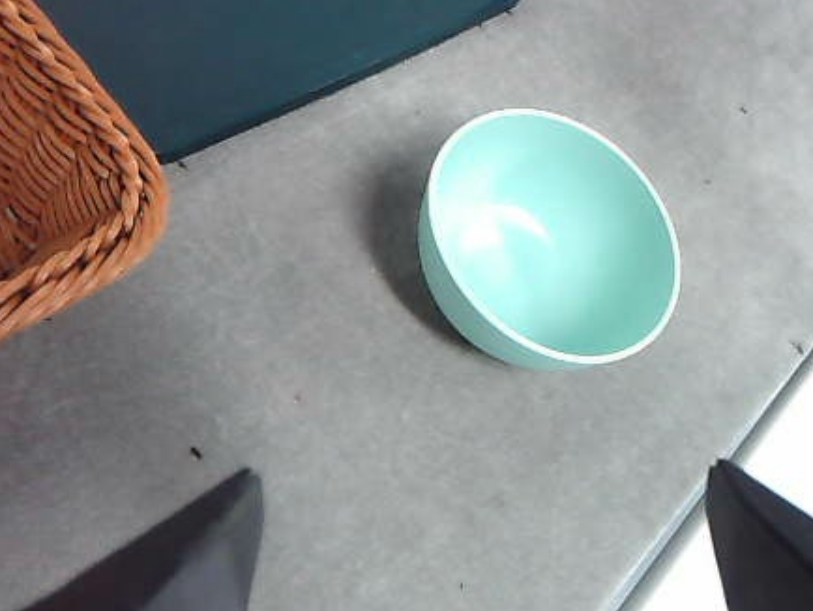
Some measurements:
Question: Report the depth value at the wicker basket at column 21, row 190.
Options: 30.6 centimetres | 17.5 centimetres | 92.9 centimetres | 53.3 centimetres
Answer: 30.6 centimetres

Question: lateral delta fingertips to the wicker basket
Options: 16.8 centimetres to the right | 16.8 centimetres to the left
Answer: 16.8 centimetres to the left

